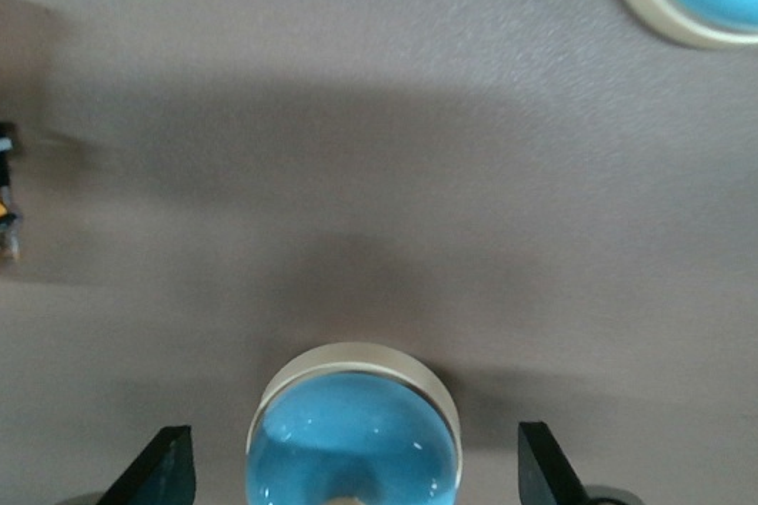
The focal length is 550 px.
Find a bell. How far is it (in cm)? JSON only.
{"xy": [351, 468], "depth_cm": 13.7}
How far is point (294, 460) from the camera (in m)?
0.139
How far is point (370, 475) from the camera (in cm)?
13.7
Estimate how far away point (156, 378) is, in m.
0.169
